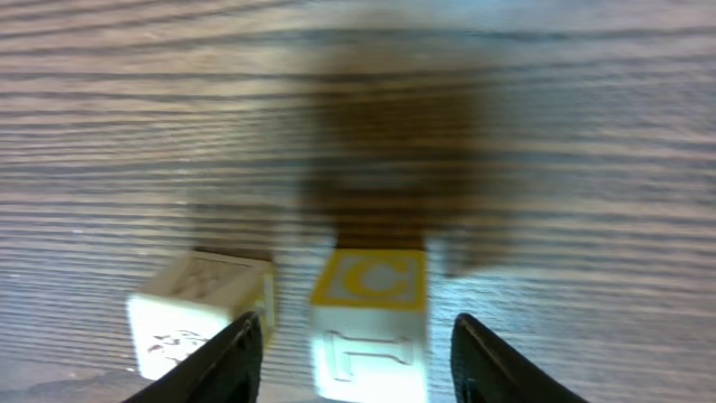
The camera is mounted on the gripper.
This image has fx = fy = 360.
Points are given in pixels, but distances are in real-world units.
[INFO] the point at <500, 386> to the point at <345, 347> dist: 4cm
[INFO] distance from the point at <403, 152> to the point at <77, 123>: 11cm
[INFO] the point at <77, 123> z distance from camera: 12cm
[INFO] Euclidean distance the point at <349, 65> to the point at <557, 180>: 6cm
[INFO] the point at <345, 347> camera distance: 9cm
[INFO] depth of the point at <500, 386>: 6cm
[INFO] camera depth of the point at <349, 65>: 10cm
